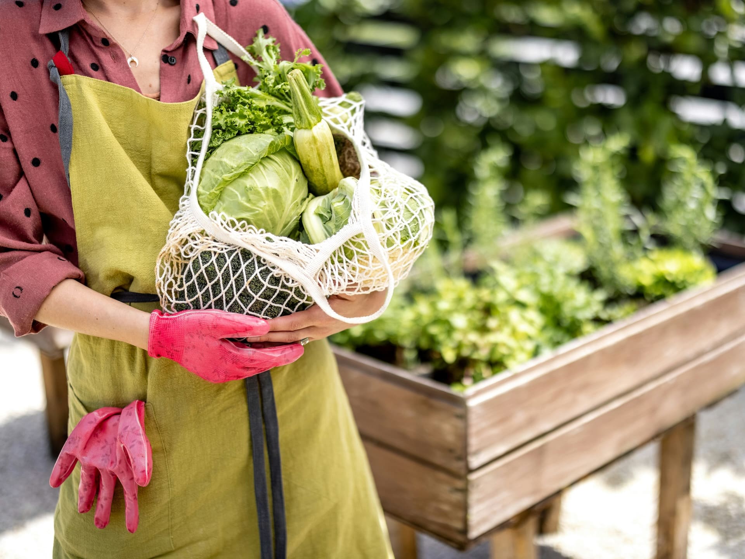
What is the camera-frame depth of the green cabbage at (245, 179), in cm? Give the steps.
Edges: (197, 188), (308, 188)
Physical size across the line of sight ≈ 17.1 cm
Apparent size = 308 - 197 = 111 px
Focal length ≈ 780 px
Distance from the camera = focal length × physical size / apparent size = 780 × 17.1 / 111 = 120.2 cm
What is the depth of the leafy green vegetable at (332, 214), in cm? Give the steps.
Edges: (301, 220), (357, 183)
Physical size across the line of sight ≈ 10.5 cm
Apparent size = √((357 - 301)² + (220 - 183)²) = 67 px
Distance from the camera = focal length × physical size / apparent size = 780 × 10.5 / 67 = 122.2 cm
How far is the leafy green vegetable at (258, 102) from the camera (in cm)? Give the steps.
Edges: (279, 44), (205, 160)
Physical size across the line of sight ≈ 22.4 cm
Apparent size = √((279 - 205)² + (160 - 44)²) = 138 px
Distance from the camera = focal length × physical size / apparent size = 780 × 22.4 / 138 = 126.6 cm
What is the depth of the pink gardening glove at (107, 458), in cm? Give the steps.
Edges: (101, 407), (100, 528)
Physical size across the line of sight ≈ 19.6 cm
Apparent size = √((101 - 100)² + (528 - 407)²) = 121 px
Distance from the camera = focal length × physical size / apparent size = 780 × 19.6 / 121 = 126.3 cm
